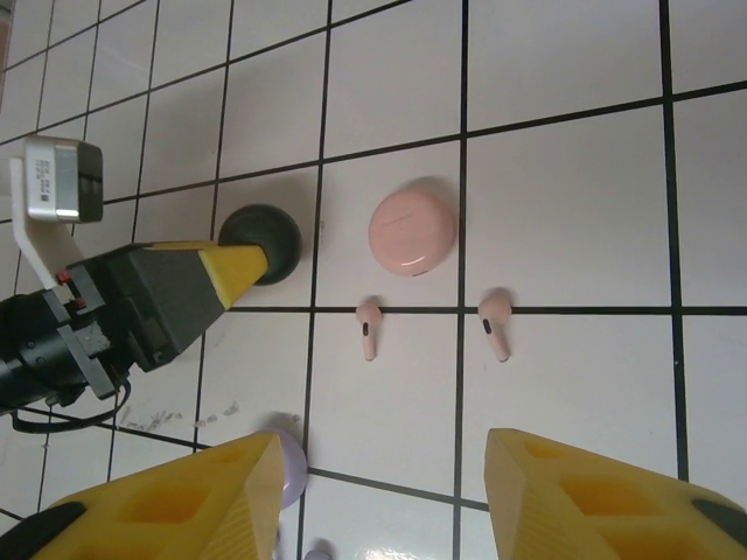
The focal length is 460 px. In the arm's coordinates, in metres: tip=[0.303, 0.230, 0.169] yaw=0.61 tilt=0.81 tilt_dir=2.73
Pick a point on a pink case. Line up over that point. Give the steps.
Pink case: at (412, 226)
Spot straight below the gripper: (537, 407)
Error right in the image ≈ -0.052 m
Error up in the image ≈ 0.096 m
Image right, in the arm's axes = (cos(yaw), sin(yaw)) = (cos(0.61), sin(0.61)) = (0.820, 0.573)
Image up, in the arm's axes = (-sin(yaw), cos(yaw)) = (-0.573, 0.820)
Move = error right × image right + error up × image up = -0.052 × (0.820, 0.573) + 0.096 × (-0.573, 0.820) = (-0.098, 0.049) m
Goal = tip + move = (0.303, 0.230) + (-0.098, 0.049) = (0.205, 0.279) m
Distance to move = √((-0.098)² + 0.049²) = 0.110 m
Already lined up (within 0.02 m)? 0.110 ≥ 0.02, so no
